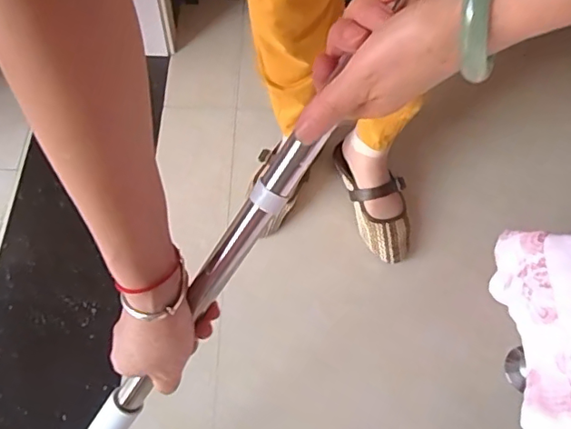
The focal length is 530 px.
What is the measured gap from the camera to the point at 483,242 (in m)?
0.97

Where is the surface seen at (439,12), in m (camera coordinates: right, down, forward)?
(0.073, -0.096, 0.253)

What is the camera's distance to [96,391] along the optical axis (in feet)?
2.67

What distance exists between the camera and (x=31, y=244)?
0.90 meters

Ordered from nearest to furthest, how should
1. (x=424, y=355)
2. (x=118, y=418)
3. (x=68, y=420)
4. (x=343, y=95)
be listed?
(x=343, y=95) → (x=118, y=418) → (x=68, y=420) → (x=424, y=355)

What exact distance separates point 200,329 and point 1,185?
76.6cm

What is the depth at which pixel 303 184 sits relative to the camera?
0.94 meters

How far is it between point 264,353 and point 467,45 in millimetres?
690

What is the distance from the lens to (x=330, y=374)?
864 millimetres

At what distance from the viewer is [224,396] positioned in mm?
829

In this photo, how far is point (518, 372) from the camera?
2.795 feet

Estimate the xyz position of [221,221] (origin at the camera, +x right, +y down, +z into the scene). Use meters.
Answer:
(-0.116, 0.012, 0.934)

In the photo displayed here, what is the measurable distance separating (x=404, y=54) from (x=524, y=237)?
519mm

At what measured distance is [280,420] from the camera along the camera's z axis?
2.720 ft

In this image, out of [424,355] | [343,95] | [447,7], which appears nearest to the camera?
[447,7]

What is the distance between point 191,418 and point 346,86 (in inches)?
26.26

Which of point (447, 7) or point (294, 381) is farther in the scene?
point (294, 381)

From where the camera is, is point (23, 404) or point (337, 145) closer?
point (23, 404)

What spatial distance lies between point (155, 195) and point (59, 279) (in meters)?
0.64

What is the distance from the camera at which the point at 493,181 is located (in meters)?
1.03

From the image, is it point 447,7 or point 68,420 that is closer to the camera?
point 447,7

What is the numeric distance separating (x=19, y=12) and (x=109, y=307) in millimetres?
703

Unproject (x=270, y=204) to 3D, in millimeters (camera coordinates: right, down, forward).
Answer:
(-11, -7, 354)
